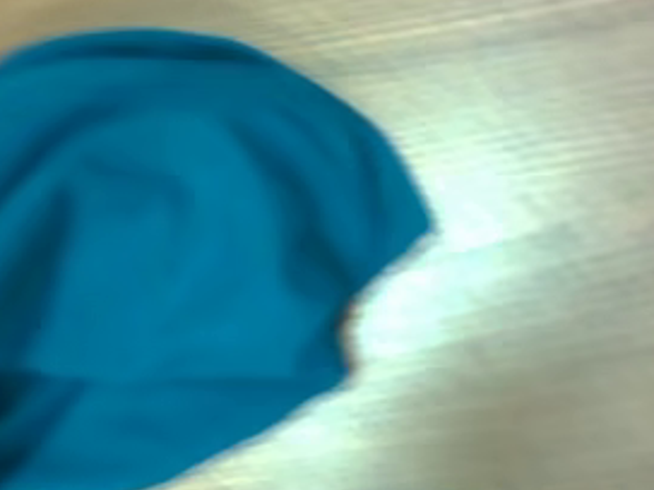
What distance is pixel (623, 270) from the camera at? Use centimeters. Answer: 34.4 centimeters from the camera.
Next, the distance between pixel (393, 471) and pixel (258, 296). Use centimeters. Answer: Approximately 9.8 centimeters.
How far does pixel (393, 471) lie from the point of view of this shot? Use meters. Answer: The depth is 0.348 meters.
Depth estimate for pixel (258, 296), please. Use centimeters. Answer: Approximately 34.0 centimeters.
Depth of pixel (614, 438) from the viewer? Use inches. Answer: Estimated at 13.3 inches.
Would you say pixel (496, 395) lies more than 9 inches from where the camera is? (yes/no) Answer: yes
